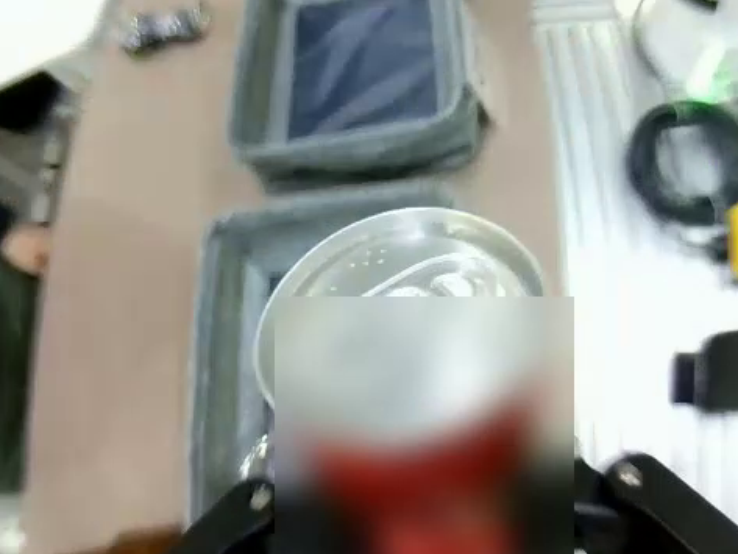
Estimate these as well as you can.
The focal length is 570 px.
Input: Tell me how far into the scene pixel (308, 46) sits, measured from the camera.
Options: 60.5 centimetres | 18.8 centimetres | 33.8 centimetres | 10.5 centimetres
Output: 60.5 centimetres
Input: Tell me how far into the scene pixel (38, 259) sits, measured from the camera.
Options: 74.3 centimetres | 48.8 centimetres
Output: 74.3 centimetres
Input: Tell me how far into the scene pixel (28, 267) sits, measured from the camera.
Options: 152.2 centimetres | 73.9 centimetres
Output: 73.9 centimetres
Input: Tell me how far into the scene pixel (612, 501) sits, measured from the camera.
Options: 9.5 centimetres | 4.9 centimetres
Output: 9.5 centimetres
Input: Tell me how far into the scene pixel (696, 253) sits, measured from the camera.
Options: 262.8 centimetres | 56.4 centimetres | 121.8 centimetres | 26.2 centimetres
Output: 56.4 centimetres
